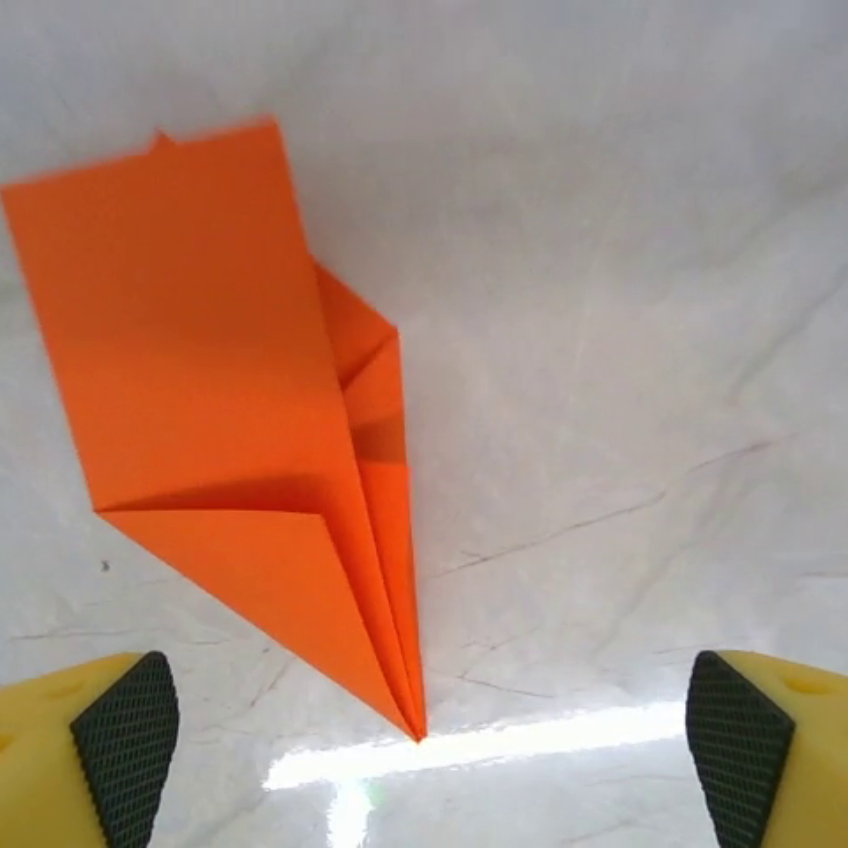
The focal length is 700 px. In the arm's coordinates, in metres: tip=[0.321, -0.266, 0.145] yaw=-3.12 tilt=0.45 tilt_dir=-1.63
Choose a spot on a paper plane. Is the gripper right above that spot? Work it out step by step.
Paper plane: at (230, 398)
Going straight down, the gripper lands at: (411, 534)
Error right in the picture ≈ -0.052 m
Error up in the picture ≈ 0.042 m
Picture right, in the arm's axes = (cos(yaw), sin(yaw)) = (cos(-3.12), sin(-3.12)) = (-1.000, -0.022)
Picture up, in the arm's axes = (-sin(yaw), cos(yaw)) = (0.022, -1.000)
Move = error right · picture right + error up · picture up = -0.052 · (-1.000, -0.022) + 0.042 · (0.022, -1.000) = (0.053, -0.041) m
New position = tip + move = (0.321, -0.266) + (0.053, -0.041) = (0.374, -0.307) m
Distance to move = √(0.053² + (-0.041)²) = 0.067 m
Lined up (within 0.02 m)? 0.067 ≥ 0.02, so no
